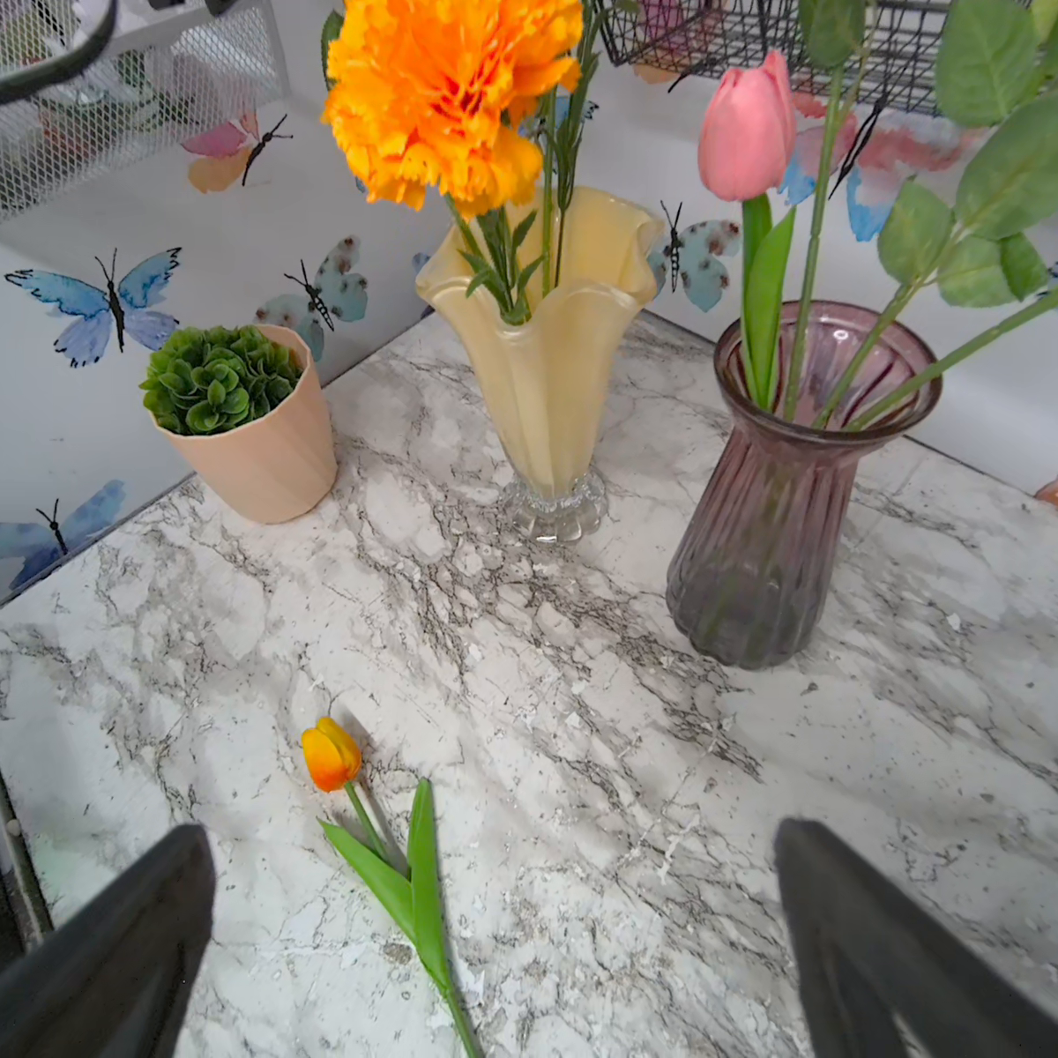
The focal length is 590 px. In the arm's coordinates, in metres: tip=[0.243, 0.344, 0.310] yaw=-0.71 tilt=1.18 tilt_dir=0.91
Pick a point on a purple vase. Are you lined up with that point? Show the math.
Purple vase: pixel (773, 513)
Spot straight below the gripper: (544, 1010)
Gap right in the image ≈ 0.138 m
Gap up in the image ≈ 0.187 m
Image right, in the arm's axes = (cos(yaw), sin(yaw)) = (cos(-0.71), sin(-0.71)) = (0.758, -0.652)
Image up, in the arm's axes = (-sin(yaw), cos(yaw)) = (0.652, 0.758)
Move = gap right · image right + gap up · image up = 0.138 · (0.758, -0.652) + 0.187 · (0.652, 0.758) = (0.227, 0.052) m
New position = tip + move = (0.243, 0.344) + (0.227, 0.052) = (0.470, 0.396) m
Distance to move = √(0.227² + 0.052²) = 0.233 m
Lined up (within 0.02 m)? 0.233 ≥ 0.02, so no
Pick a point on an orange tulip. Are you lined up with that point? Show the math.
Orange tulip: pixel (332, 751)
Spot straight below the gripper: (544, 1010)
Gap right in the image ≈ -0.129 m
Gap up in the image ≈ 0.122 m
Image right, in the arm's axes = (cos(yaw), sin(yaw)) = (cos(-0.71), sin(-0.71)) = (0.758, -0.652)
Image up, in the arm's axes = (-sin(yaw), cos(yaw)) = (0.652, 0.758)
Move = gap right · image right + gap up · image up = -0.129 · (0.758, -0.652) + 0.122 · (0.652, 0.758) = (-0.018, 0.177) m
New position = tip + move = (0.243, 0.344) + (-0.018, 0.177) = (0.225, 0.521) m
Distance to move = √((-0.018)² + 0.177²) = 0.178 m
Lined up (within 0.02 m)? 0.178 ≥ 0.02, so no
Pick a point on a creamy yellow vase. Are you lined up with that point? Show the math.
Creamy yellow vase: pixel (544, 368)
Spot straight below the gripper: (544, 1010)
Gap right in the image ≈ 0.023 m
Gap up in the image ≈ 0.266 m
Image right, in the arm's axes = (cos(yaw), sin(yaw)) = (cos(-0.71), sin(-0.71)) = (0.758, -0.652)
Image up, in the arm's axes = (-sin(yaw), cos(yaw)) = (0.652, 0.758)
Move = gap right · image right + gap up · image up = 0.023 · (0.758, -0.652) + 0.266 · (0.652, 0.758) = (0.191, 0.187) m
New position = tip + move = (0.243, 0.344) + (0.191, 0.187) = (0.434, 0.531) m
Distance to move = √(0.191² + 0.187²) = 0.267 m
Lined up (within 0.02 m)? 0.267 ≥ 0.02, so no
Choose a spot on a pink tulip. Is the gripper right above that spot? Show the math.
Pink tulip: pixel (747, 130)
Spot straight below the gripper: (544, 1010)
Gap right in the image ≈ 0.097 m
Gap up in the image ≈ 0.220 m
Image right, in the arm's axes = (cos(yaw), sin(yaw)) = (cos(-0.71), sin(-0.71)) = (0.758, -0.652)
Image up, in the arm's axes = (-sin(yaw), cos(yaw)) = (0.652, 0.758)
Move = gap right · image right + gap up · image up = 0.097 · (0.758, -0.652) + 0.220 · (0.652, 0.758) = (0.217, 0.104) m
New position = tip + move = (0.243, 0.344) + (0.217, 0.104) = (0.460, 0.448) m
Distance to move = √(0.217² + 0.104²) = 0.241 m
Lined up (within 0.02 m)? 0.241 ≥ 0.02, so no
